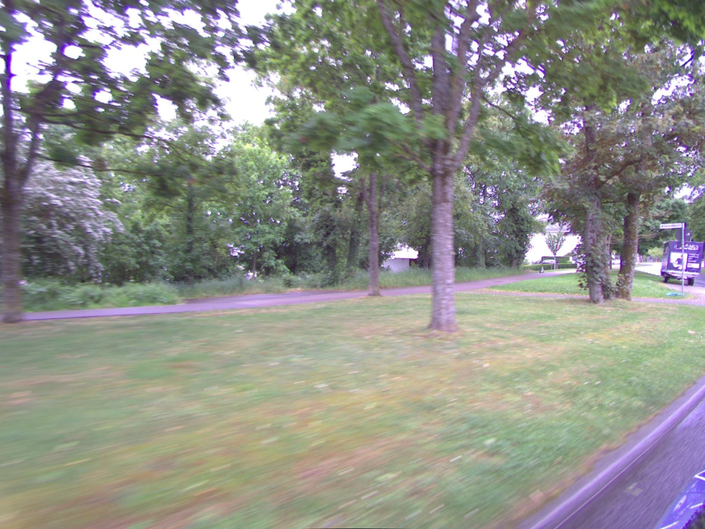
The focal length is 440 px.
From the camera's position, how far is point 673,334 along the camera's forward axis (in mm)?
8077

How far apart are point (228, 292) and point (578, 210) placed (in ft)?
50.3

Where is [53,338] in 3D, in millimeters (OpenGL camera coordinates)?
(-4043, -958, -5976)

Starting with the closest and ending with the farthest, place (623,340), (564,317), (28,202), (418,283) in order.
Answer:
(623,340), (564,317), (28,202), (418,283)

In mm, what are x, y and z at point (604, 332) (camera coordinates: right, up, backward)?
(4533, -1177, -7842)

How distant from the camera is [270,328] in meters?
7.19

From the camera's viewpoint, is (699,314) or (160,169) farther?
(699,314)

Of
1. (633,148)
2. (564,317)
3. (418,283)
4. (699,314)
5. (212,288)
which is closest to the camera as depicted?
(564,317)

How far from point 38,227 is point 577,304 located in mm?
17594

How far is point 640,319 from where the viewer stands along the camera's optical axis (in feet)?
32.2

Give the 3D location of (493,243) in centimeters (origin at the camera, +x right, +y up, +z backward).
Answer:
(1188, 171, -3672)

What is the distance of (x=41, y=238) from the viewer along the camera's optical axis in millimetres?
15295

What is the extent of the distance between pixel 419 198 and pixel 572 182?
14.9m

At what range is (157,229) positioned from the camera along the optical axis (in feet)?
92.8

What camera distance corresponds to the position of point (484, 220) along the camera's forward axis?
30.0 metres

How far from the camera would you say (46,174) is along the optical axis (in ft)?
49.5

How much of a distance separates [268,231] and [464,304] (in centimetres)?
2348

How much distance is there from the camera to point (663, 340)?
7.62 meters

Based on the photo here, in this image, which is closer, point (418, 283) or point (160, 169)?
point (160, 169)

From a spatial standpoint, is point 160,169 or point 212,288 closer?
point 160,169

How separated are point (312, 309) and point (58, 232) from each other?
411 inches

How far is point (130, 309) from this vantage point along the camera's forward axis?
41.6 ft

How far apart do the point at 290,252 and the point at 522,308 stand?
98.0 feet
